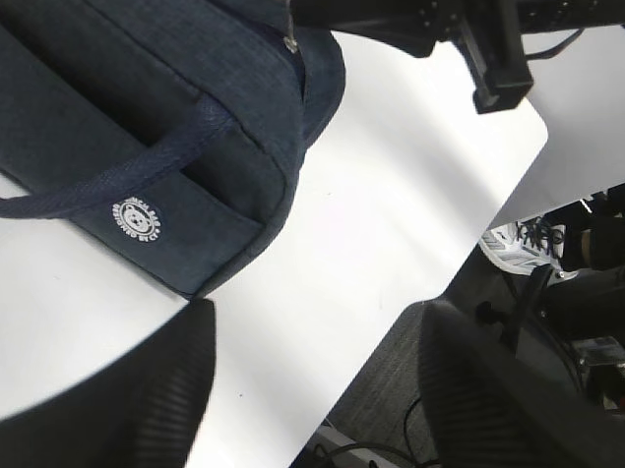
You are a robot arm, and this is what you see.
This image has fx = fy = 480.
From the shoe at 521,244 to the bag at 174,105 it is 107.7 cm.
From pixel 25,376 to pixel 433,116 it is 51.3 cm.
From pixel 29,437 to pixel 383,403 it is 135.4 cm.
From pixel 254,380 to pixel 599,62 it is 64.3 cm.
Measured from the camera, the shoe at 521,244 sits behind pixel 29,437 by 108.0 cm.
Measured from the camera, the bag at 174,105 is 22.1 cm away.
Measured from the camera, pixel 599,62 is 67.8 cm away.
